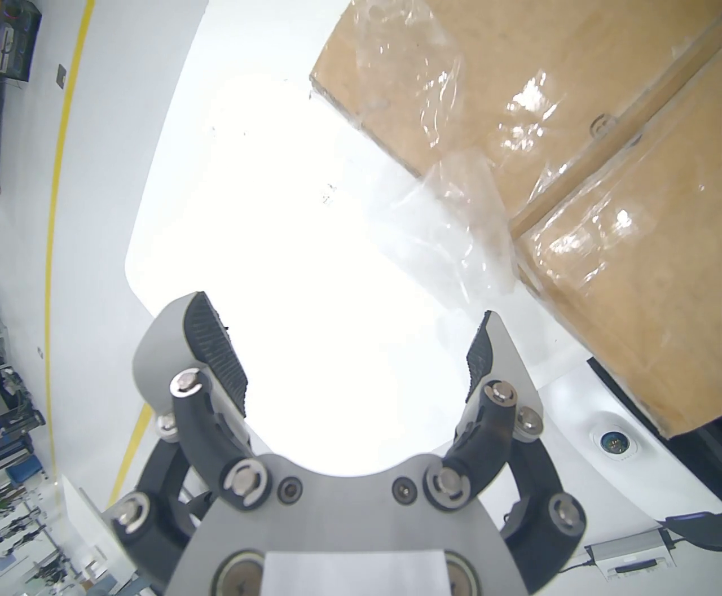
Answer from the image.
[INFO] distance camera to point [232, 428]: 3.2 inches
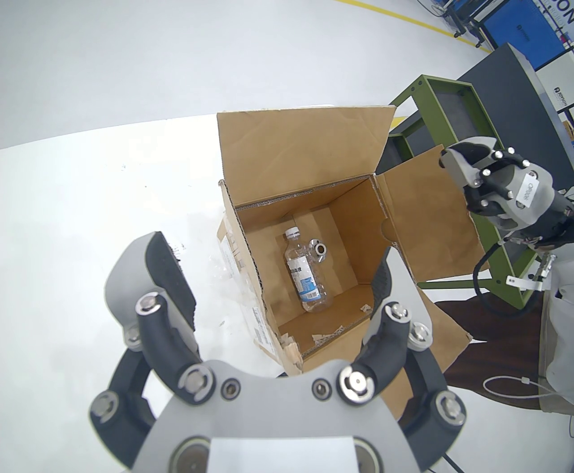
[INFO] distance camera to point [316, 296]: 17.1 inches
